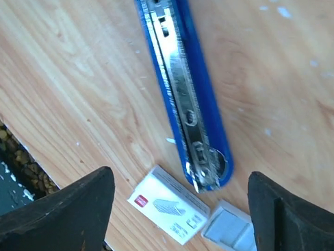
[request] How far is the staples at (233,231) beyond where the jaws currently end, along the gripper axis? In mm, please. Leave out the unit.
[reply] 7
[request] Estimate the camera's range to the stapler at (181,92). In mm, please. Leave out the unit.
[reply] 181
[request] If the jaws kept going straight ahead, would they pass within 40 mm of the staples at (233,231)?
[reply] No
